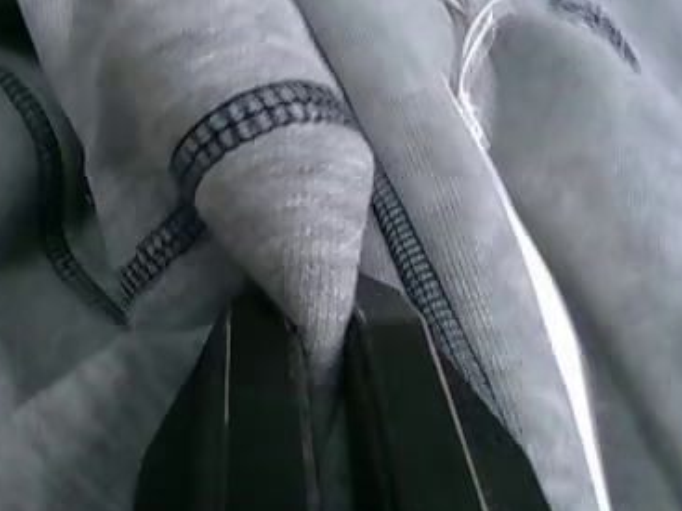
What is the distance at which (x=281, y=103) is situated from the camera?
3.52 inches

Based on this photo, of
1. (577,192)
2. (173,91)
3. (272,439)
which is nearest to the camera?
(272,439)

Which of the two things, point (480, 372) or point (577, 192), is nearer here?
point (480, 372)

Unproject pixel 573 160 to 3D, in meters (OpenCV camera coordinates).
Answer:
(0.046, -0.019, 0.154)

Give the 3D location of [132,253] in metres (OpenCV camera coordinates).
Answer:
(-0.029, 0.000, 0.099)

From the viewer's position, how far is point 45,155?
118mm

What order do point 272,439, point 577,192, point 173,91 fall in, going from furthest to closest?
1. point 577,192
2. point 173,91
3. point 272,439

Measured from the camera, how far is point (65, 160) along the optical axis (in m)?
0.12

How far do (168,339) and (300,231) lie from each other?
23 millimetres

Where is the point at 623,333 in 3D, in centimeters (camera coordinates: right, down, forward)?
(4.7, 1.3, 13.1)

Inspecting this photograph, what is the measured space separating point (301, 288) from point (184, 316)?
0.02 metres

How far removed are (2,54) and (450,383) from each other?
0.10 m

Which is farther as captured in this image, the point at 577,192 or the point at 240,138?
the point at 577,192

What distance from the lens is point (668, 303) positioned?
0.436 feet

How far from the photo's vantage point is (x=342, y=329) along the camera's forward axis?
0.257 feet

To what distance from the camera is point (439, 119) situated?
0.397 ft

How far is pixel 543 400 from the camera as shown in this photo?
0.10 m

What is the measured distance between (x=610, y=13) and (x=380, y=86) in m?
0.16

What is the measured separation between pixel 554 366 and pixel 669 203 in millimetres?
60

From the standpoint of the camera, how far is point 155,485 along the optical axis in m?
0.06

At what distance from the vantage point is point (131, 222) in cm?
10.1

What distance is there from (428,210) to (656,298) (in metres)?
0.05

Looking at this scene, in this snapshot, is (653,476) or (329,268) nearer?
(329,268)
